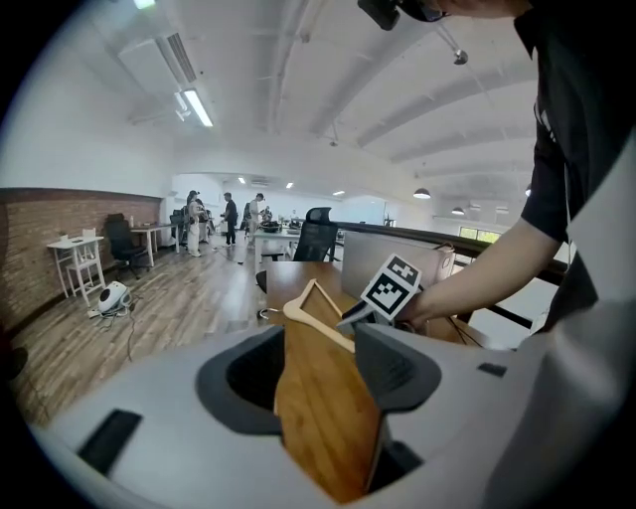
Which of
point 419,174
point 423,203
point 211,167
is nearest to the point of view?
point 211,167

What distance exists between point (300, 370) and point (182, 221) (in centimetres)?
449.4

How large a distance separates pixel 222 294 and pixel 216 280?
498 millimetres

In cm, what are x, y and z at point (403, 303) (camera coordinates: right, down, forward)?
(12.8, 7.7, 20.1)

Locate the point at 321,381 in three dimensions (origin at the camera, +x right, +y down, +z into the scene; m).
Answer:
(0.004, 0.228, 0.216)

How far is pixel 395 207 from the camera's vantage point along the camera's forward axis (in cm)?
507.7

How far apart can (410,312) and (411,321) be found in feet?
0.07

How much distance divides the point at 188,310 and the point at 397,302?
1.94 m

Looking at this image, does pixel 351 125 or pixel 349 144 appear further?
pixel 349 144

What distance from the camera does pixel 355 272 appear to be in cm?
52.1

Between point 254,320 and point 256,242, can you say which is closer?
point 254,320

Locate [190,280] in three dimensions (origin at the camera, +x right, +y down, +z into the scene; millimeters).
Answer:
(-1995, 440, 1884)

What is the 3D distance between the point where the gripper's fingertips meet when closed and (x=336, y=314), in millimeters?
347

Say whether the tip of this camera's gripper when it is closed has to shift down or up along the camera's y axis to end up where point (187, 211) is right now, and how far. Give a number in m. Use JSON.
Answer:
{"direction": "up", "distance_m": 1.108}

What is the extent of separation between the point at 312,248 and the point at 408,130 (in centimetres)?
412.4

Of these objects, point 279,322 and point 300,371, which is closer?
point 300,371

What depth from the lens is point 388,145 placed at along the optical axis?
12.285 feet

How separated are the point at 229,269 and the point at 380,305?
296.3 centimetres

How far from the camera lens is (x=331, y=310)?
0.45 m

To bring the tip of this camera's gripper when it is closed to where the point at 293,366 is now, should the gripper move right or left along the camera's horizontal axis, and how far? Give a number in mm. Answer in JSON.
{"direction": "left", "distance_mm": 56}

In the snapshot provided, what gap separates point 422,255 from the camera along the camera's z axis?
1.044ft

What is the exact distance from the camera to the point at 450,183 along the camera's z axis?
4.24m

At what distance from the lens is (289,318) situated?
1.266ft

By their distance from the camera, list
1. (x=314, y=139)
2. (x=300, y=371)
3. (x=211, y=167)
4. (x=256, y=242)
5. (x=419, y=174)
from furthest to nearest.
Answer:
(x=419, y=174) > (x=314, y=139) > (x=211, y=167) > (x=256, y=242) > (x=300, y=371)

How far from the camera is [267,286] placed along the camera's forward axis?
55.9 centimetres

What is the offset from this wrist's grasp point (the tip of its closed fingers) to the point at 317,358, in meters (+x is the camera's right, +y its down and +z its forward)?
(-0.011, 0.162, 0.157)

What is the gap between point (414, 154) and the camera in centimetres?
365.9
